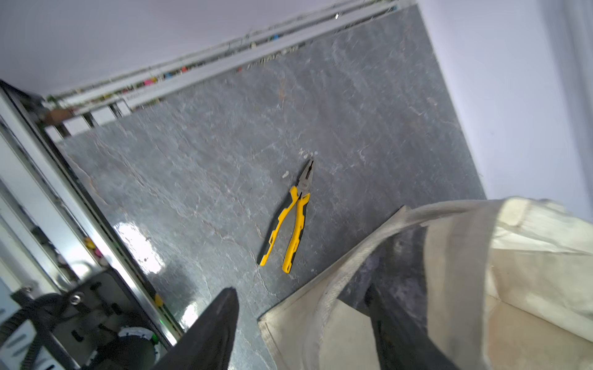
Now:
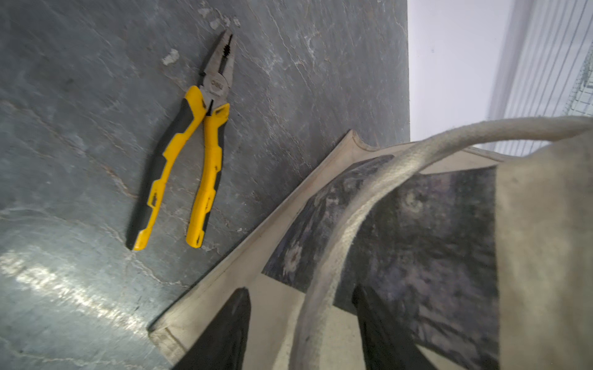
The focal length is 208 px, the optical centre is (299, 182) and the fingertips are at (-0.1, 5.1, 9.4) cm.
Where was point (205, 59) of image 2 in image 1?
[300, 173]
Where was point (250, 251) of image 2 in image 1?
[318, 287]
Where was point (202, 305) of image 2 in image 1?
[286, 316]
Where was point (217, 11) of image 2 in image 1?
[307, 151]
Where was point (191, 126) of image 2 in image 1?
[291, 205]
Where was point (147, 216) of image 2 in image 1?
[267, 248]
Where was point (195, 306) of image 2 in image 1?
[282, 315]
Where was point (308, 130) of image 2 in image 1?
[362, 206]
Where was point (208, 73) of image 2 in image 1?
[301, 180]
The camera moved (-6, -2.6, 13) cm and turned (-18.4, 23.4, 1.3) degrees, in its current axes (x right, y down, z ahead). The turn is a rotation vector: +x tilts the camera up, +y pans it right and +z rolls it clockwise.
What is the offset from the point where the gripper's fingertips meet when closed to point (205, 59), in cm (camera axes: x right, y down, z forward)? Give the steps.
Same point in image 1: (300, 173)
Lens distortion: small, but non-square pixels can throw off triangulation
Depth by eye ~ 16.8 cm
Right of the camera ~ -7.6 cm
Down from the camera ~ -9.3 cm
Offset = (right, down, depth) - fingertips = (-7.6, -9.3, 16.8) - (-0.1, 5.1, 9.4) = (-7.5, -14.4, 7.4) cm
Is that point where the fingertips would close? no
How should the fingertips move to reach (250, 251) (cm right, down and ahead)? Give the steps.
Same point in image 1: (318, 287)
Lens distortion: small, but non-square pixels can throw off triangulation
Depth by eye ~ 23.7 cm
Right of the camera ~ -5.6 cm
Down from the camera ~ 7.4 cm
Offset = (right, down, depth) - fingertips = (-5.6, 7.4, 23.7) - (-0.1, 5.1, 9.4) = (-5.5, 2.3, 14.3) cm
Is that point where the fingertips would close? no
